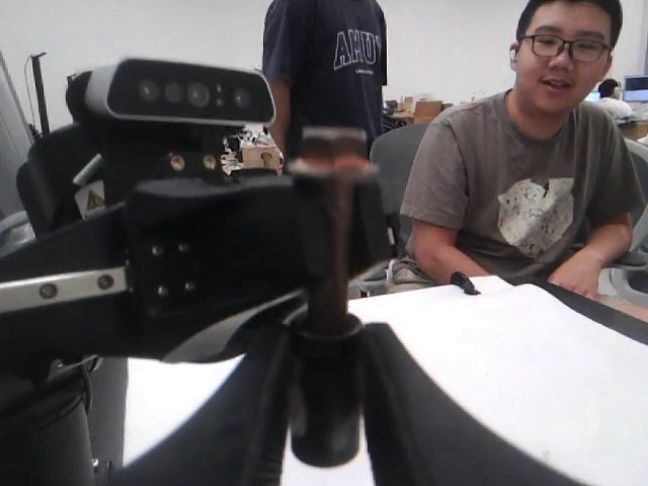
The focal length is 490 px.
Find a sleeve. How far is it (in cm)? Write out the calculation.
Pixel: (435, 199)
Edge pixels: (430, 223), (452, 131)
Size in pixels = sqrt((452 - 430)^2 + (223 - 131)^2) = 95 px
True size ≈ 17.8 cm
Distance from the camera = focal length * true size / size in pixels = 490 * 17.8 / 95 = 91.8 cm
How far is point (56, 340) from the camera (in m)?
0.16
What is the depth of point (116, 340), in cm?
16.5
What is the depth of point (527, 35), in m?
0.81
